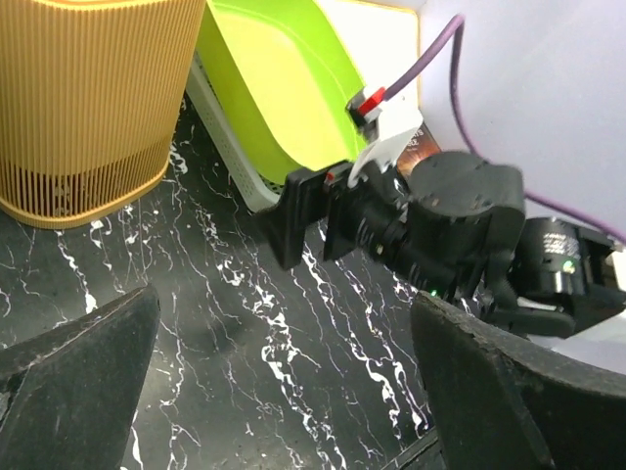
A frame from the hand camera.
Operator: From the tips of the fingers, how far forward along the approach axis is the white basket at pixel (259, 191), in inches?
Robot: 12.9 inches
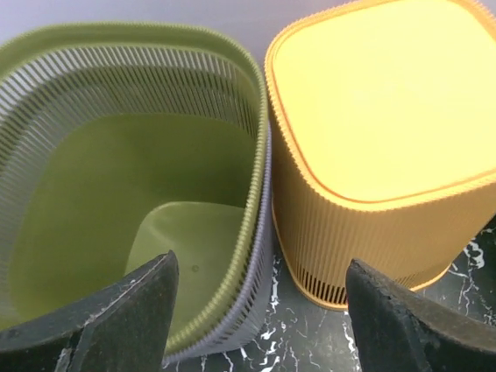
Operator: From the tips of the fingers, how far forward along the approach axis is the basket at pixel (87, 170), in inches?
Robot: 8.5 inches
